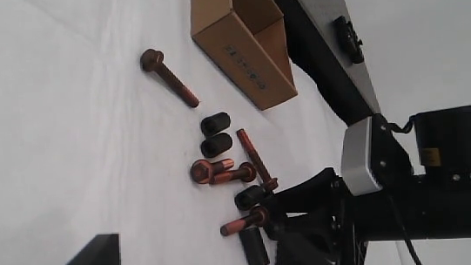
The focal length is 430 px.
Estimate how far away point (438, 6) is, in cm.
102.9
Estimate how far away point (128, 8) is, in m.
0.368
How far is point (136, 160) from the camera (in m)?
0.303
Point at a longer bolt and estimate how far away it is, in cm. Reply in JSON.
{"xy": [268, 182], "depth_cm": 45.3}
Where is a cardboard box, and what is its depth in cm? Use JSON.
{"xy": [238, 25], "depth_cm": 43.4}
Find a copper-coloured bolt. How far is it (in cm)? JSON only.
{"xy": [152, 57], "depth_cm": 34.2}
